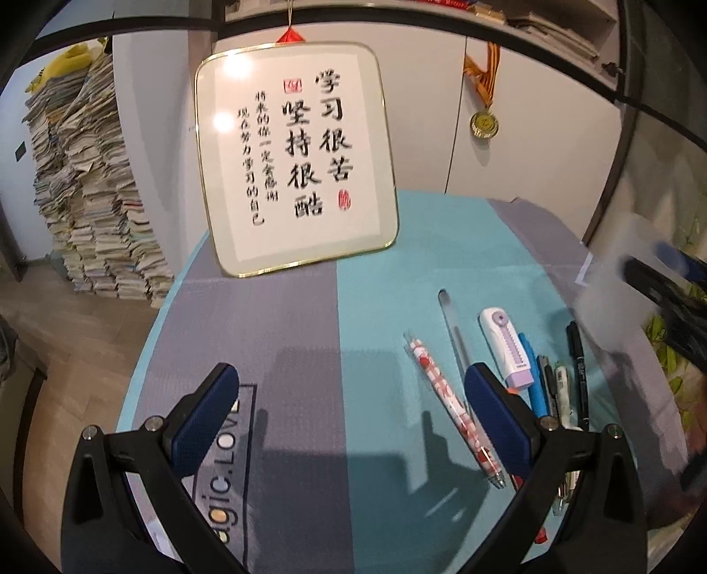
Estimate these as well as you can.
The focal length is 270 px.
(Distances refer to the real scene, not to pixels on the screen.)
est. distance the spot at (x=184, y=238) to the spot at (x=283, y=238) = 52.8 centimeters
est. distance the spot at (x=423, y=200) to the spot at (x=477, y=307) = 21.5 centimeters
est. distance the spot at (x=137, y=379) to the spot at (x=451, y=91) = 66.5 centimeters
the spot at (x=477, y=307) depth from viewpoint = 23.5 centimeters
depth separation the spot at (x=286, y=431) to the spot at (x=184, y=238) = 45.2 centimeters
